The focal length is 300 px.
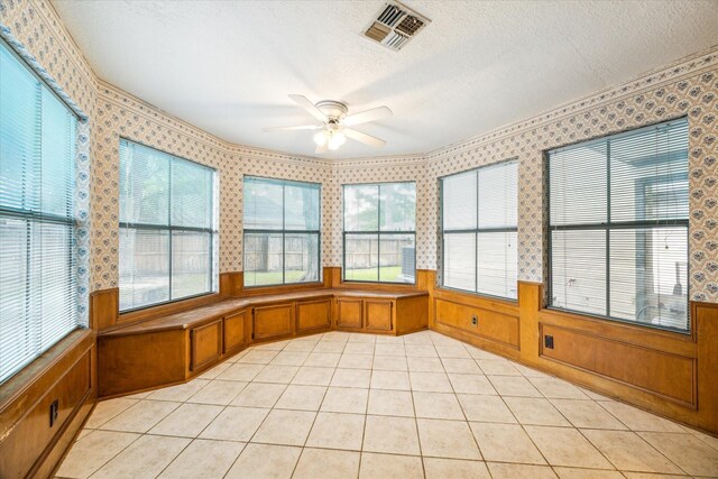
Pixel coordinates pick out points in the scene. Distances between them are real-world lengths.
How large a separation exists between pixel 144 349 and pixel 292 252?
262 centimetres

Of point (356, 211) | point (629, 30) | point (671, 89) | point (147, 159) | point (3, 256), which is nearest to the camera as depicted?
point (3, 256)

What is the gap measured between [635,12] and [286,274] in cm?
499

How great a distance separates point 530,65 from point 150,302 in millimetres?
4666

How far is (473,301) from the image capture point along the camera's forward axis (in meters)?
4.39

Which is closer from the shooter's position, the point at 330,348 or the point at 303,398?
the point at 303,398

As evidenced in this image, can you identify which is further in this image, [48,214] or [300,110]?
[300,110]

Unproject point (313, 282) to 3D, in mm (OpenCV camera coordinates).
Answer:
(-839, 787, 5449)

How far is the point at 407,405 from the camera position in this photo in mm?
2801

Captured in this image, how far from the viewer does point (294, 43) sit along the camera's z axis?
231cm

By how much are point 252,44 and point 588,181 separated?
142 inches

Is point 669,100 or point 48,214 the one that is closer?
point 48,214

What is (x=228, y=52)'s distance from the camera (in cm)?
243

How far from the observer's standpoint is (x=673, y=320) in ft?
8.73

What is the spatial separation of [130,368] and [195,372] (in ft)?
2.08

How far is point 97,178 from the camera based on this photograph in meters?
2.86

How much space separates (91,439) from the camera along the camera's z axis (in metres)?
2.30

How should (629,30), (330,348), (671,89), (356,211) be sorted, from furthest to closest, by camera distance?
(356,211)
(330,348)
(671,89)
(629,30)

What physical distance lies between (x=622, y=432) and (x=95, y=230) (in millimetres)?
4971

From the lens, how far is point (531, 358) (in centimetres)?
365

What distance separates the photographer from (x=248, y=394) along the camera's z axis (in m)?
3.01

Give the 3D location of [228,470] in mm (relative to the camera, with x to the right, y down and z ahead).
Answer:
(-889, 1572, 2008)

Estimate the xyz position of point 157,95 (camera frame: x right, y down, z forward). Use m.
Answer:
(-2.17, -1.55, 3.19)
